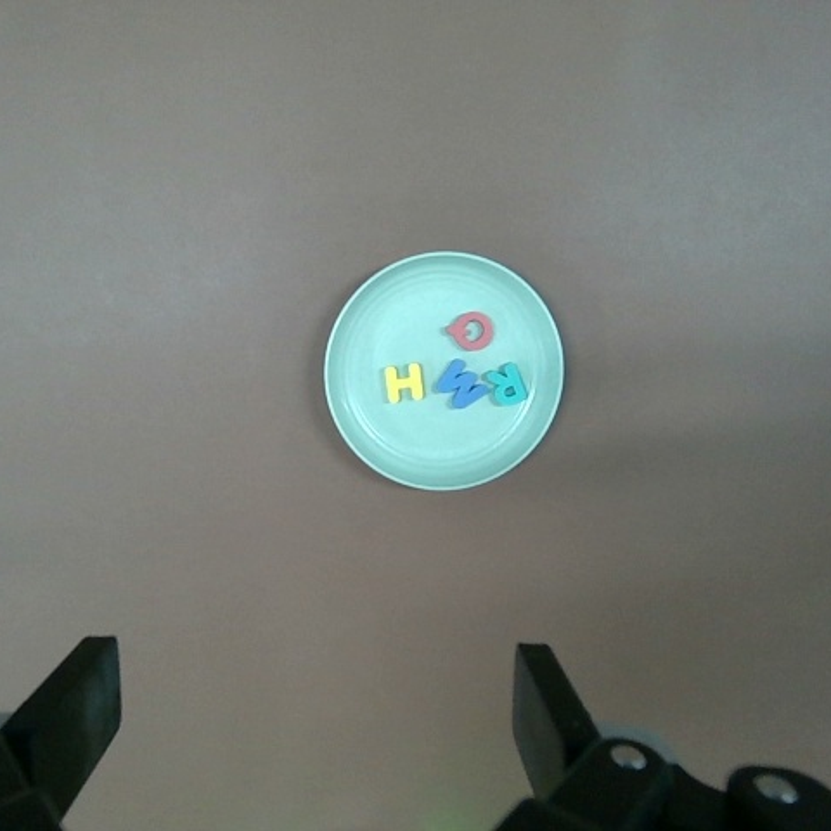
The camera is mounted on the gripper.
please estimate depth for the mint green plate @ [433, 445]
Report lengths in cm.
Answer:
Approximately 59.1 cm
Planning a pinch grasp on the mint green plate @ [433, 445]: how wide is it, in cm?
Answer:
Approximately 20.0 cm
